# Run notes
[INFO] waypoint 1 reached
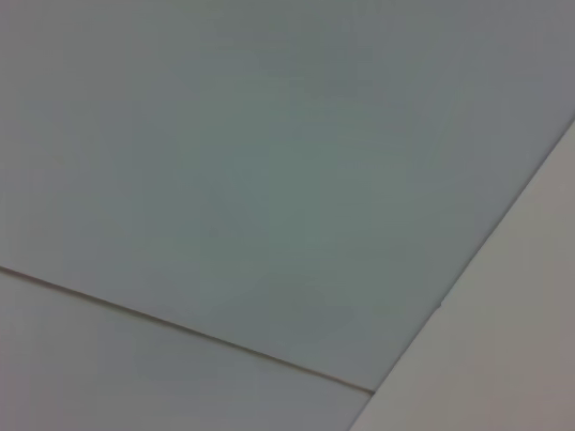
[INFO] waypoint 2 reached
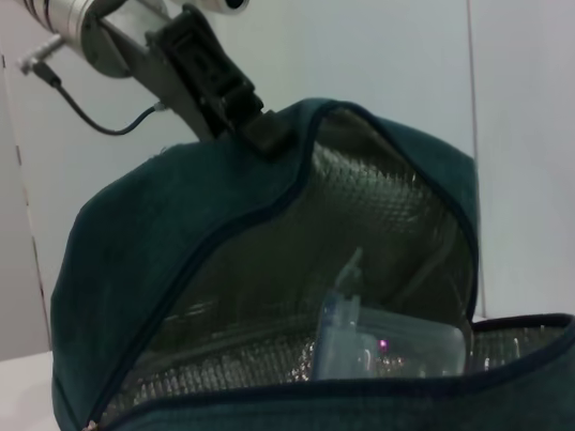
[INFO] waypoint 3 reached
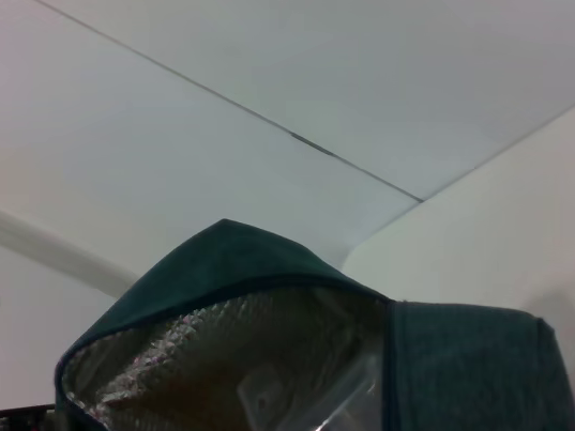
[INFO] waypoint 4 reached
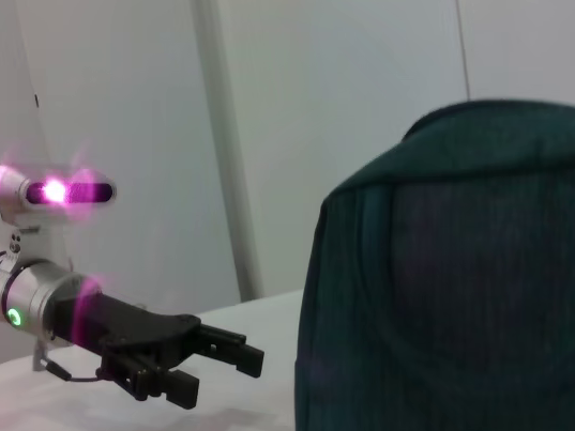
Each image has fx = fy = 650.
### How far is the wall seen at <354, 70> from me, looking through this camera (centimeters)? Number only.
90.6

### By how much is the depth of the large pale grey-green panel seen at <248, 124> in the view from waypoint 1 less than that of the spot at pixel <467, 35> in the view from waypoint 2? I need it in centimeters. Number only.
25.8

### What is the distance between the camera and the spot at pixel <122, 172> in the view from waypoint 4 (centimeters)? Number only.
144.3

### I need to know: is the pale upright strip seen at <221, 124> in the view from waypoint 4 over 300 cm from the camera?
No

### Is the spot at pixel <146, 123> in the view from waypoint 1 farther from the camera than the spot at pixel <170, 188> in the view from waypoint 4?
No

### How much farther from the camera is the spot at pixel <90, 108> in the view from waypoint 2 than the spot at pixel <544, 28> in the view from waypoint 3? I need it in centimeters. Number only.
88.6

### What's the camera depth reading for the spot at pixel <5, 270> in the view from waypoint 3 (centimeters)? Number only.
116.2

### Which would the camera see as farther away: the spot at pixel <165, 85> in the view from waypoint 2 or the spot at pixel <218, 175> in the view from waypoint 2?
spot at pixel <165, 85> in the view from waypoint 2

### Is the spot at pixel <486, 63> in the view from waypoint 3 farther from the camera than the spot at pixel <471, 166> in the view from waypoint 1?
Yes

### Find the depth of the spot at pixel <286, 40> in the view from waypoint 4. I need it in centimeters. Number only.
104.9

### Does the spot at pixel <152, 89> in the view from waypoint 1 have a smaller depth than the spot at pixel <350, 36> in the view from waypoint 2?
Yes

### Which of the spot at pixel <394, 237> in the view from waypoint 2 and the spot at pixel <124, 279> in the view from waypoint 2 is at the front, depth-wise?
spot at pixel <124, 279> in the view from waypoint 2

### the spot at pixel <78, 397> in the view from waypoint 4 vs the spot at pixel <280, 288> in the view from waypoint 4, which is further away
spot at pixel <280, 288> in the view from waypoint 4

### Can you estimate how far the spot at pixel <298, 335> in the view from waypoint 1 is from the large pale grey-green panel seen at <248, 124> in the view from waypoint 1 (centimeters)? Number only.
14.2

